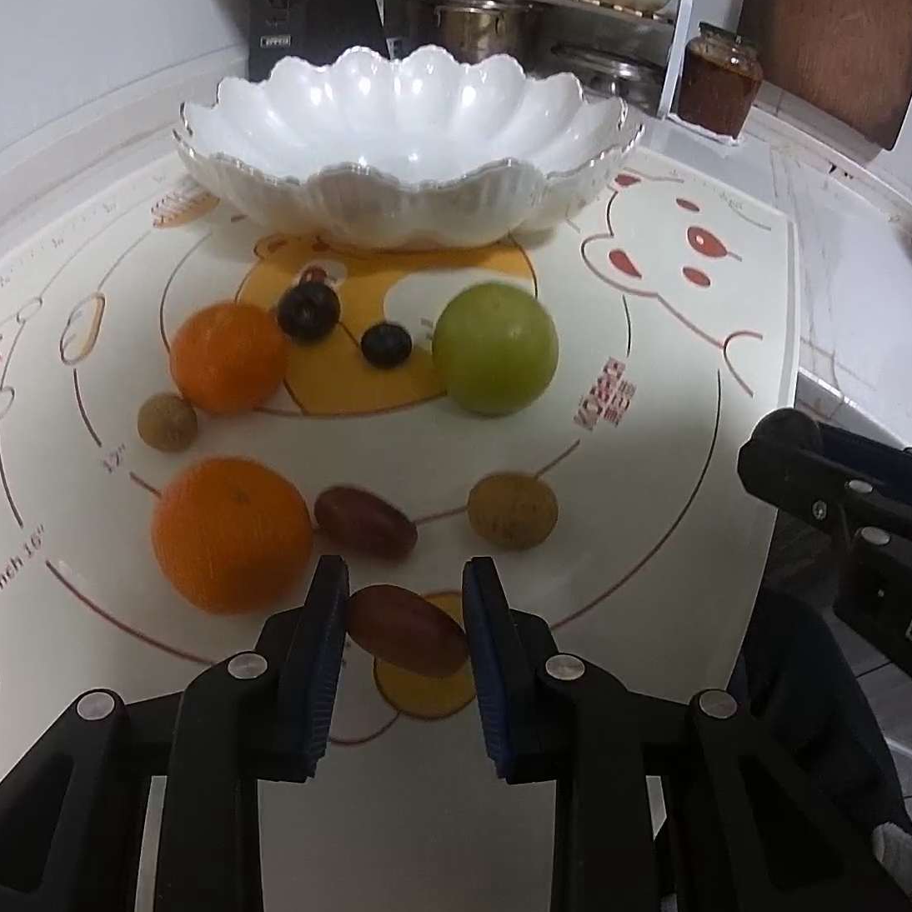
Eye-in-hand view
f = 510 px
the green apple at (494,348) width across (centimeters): 5
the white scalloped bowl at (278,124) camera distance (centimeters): 32
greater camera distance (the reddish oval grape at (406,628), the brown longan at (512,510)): brown longan
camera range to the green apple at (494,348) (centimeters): 17
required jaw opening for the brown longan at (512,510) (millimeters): 29
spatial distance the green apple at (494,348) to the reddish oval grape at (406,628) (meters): 0.10
